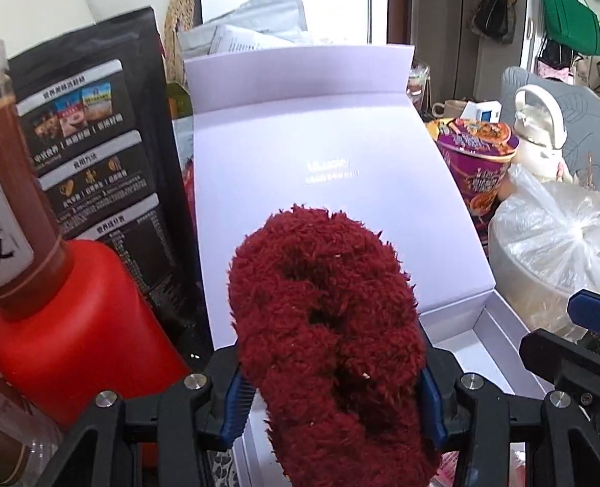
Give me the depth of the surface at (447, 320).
22.7 cm
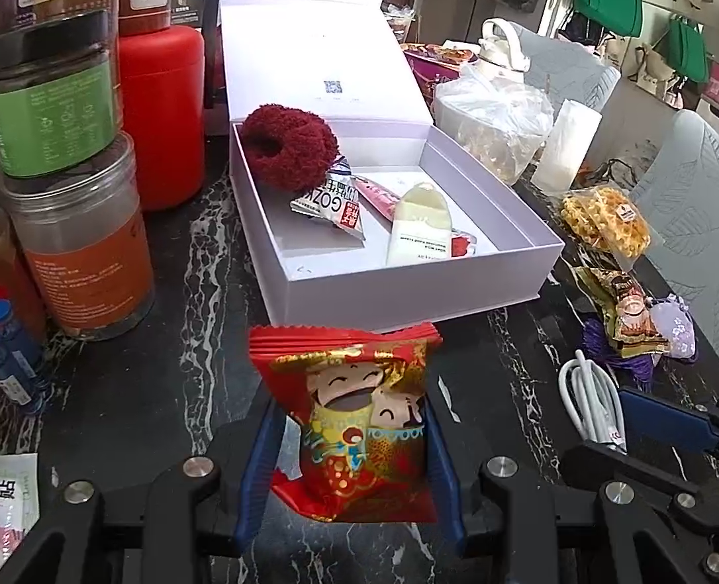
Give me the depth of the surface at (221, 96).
40.8 cm
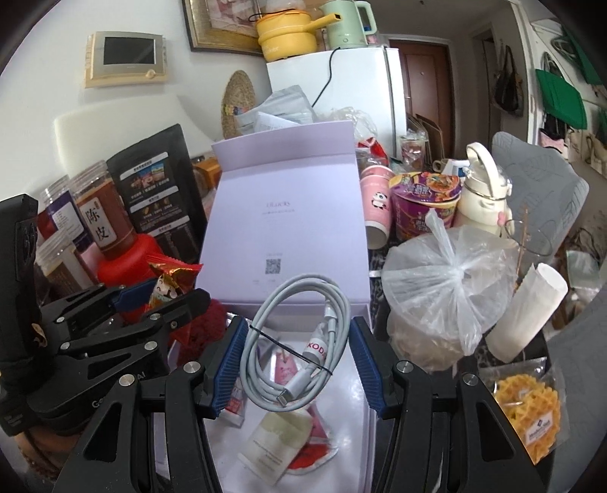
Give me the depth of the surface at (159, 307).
12.5 cm
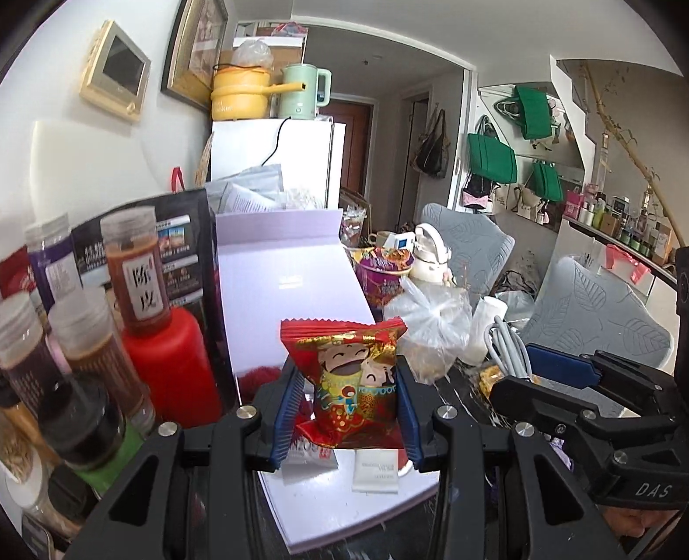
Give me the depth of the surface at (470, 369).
42.9 cm
